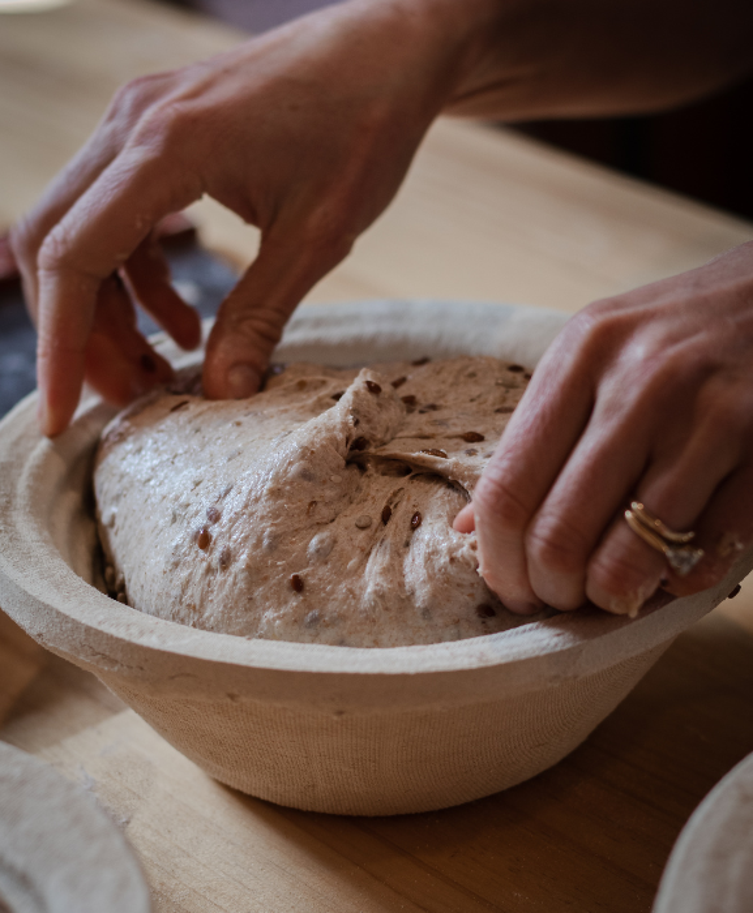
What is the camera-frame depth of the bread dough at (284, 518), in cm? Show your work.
Opposite edges: (93, 475), (481, 475)
True size across the view ≈ 10.7 cm
Size in pixels = 481 - 93 = 388 px
Focal length ≈ 1490 px
Depth = focal length × true size / size in pixels = 1490 × 10.7 / 388 = 41.1 cm
